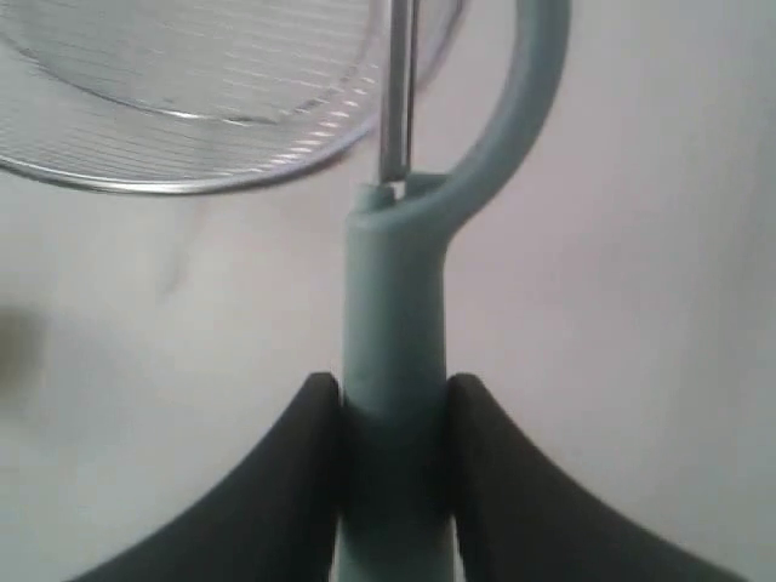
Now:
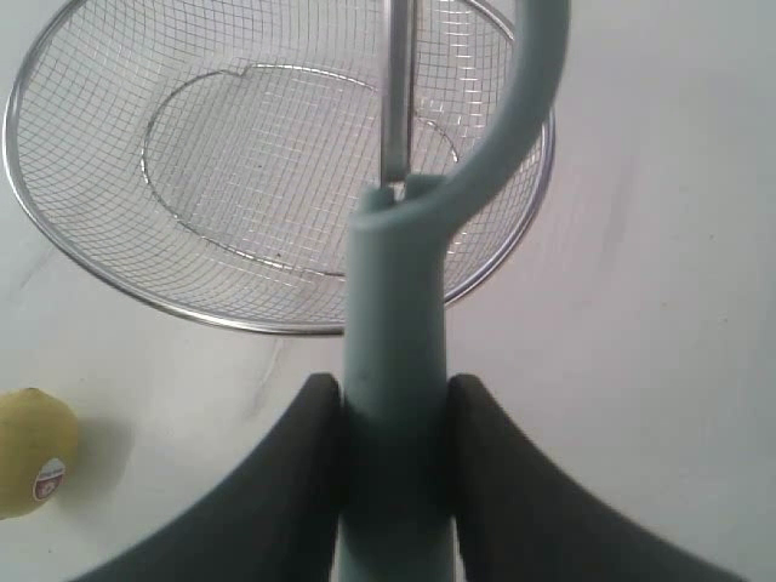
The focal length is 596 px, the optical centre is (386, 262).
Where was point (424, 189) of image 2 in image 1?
moved
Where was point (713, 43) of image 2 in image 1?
out of view
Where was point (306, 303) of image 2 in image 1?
[212, 155]
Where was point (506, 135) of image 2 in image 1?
moved
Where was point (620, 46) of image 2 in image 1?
out of view
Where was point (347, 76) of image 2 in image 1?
out of view
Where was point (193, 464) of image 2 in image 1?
[112, 349]
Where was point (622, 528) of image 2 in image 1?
on the gripper
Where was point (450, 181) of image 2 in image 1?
moved
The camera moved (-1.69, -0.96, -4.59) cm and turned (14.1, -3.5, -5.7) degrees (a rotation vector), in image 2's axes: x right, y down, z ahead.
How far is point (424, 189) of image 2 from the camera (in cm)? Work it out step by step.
In image 1: it moved, so can't triangulate
Estimated depth ≈ 10.6 cm
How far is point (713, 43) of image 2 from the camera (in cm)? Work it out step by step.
In image 1: out of view, so can't triangulate
Estimated depth ≈ 33.5 cm
